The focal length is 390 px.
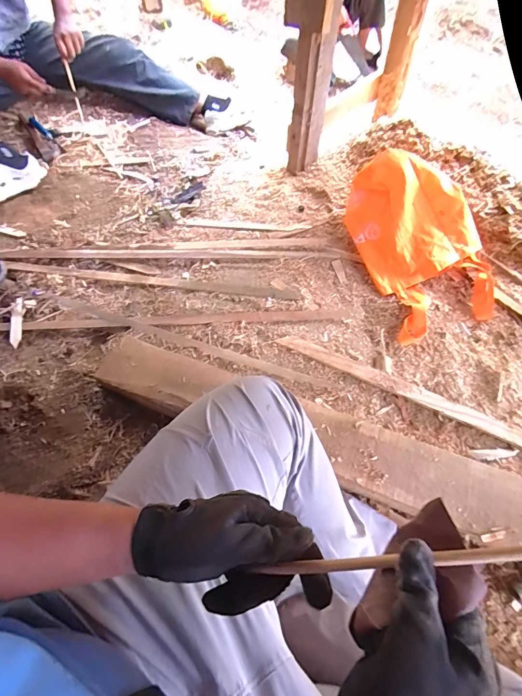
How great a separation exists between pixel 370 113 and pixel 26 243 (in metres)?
1.24

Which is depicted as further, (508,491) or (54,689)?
(508,491)

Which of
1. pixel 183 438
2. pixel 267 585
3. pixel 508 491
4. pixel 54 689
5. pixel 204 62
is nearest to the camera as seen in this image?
pixel 54 689

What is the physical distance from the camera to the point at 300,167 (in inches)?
47.55

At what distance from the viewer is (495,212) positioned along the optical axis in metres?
0.99

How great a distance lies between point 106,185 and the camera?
1.22 meters

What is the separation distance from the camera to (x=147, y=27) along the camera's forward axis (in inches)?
70.27

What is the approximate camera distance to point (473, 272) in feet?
3.21

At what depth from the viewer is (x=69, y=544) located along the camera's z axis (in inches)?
13.18

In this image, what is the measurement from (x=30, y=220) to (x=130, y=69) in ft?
2.36

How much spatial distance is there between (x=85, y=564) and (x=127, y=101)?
1.62 metres

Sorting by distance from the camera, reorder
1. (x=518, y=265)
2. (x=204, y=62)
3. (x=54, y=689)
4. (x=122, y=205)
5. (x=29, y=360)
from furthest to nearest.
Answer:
(x=204, y=62), (x=122, y=205), (x=518, y=265), (x=29, y=360), (x=54, y=689)

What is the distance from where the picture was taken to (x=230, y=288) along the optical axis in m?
0.99

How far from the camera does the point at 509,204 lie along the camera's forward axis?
983mm

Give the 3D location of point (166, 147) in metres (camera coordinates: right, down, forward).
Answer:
(-0.329, -0.698, 1.342)

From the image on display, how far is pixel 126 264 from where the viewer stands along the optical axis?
1.04m

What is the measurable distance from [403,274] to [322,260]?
0.694 feet

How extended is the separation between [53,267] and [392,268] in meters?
0.88

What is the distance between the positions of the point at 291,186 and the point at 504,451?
904 millimetres

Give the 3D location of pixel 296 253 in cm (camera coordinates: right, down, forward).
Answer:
(9.7, -25.7, 105.2)

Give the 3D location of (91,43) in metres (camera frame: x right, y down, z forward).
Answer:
(-0.580, -1.042, 1.318)

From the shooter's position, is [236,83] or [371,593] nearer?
[371,593]
